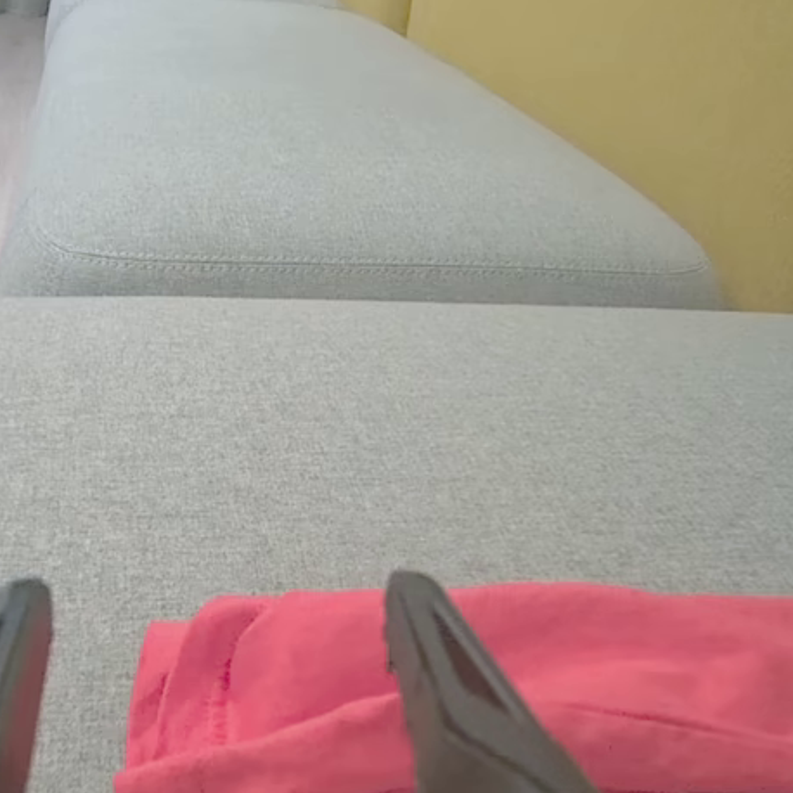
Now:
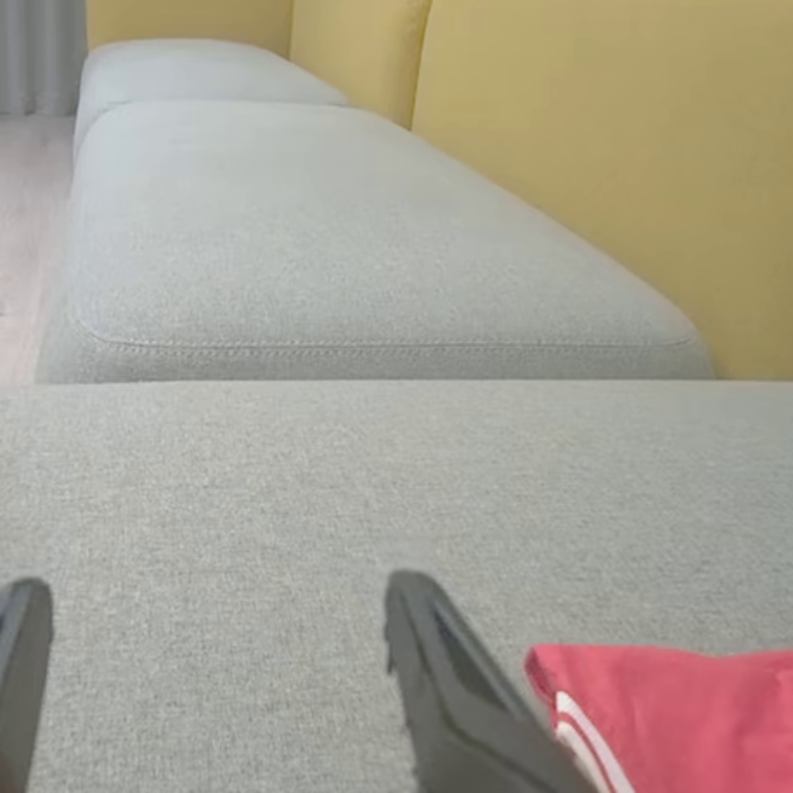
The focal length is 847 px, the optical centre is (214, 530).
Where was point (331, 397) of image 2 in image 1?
[317, 317]
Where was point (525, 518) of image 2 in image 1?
[536, 460]
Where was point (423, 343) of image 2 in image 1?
[417, 263]
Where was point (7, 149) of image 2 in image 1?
out of view
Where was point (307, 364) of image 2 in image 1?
[290, 282]
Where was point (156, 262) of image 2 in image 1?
[127, 165]
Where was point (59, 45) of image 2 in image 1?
out of view
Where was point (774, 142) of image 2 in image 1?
out of view
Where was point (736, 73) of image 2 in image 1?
out of view
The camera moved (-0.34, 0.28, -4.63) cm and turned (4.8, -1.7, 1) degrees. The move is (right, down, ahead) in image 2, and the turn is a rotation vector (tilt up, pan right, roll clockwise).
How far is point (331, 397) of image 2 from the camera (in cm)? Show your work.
Same point in image 1: (317, 317)
Lens distortion: small
Corrected for the turn = (317, 317) rotated by (-4.8, 1.7, -1) degrees = (338, 388)
Shift in y = 388 - 397 = -9 px, too small to triangulate
Estimated depth ~ 47.7 cm
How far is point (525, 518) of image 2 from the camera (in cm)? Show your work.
Same point in image 1: (536, 460)
Lens distortion: small
Corrected for the turn = (536, 460) rotated by (-4.8, 1.7, -1) degrees = (563, 525)
Shift in x = 563 - 525 = 38 px
Pixels from centre = 563 - 214 = 349 px
Depth = (focal length * move right - pixels from centre * move ahead) / shift = (847 * (-0.34) - 349 * (-4.63)) / 38 = (-287.98 - (-1615.87)) / 38 = 1327.89 / 38 = 34.9 cm
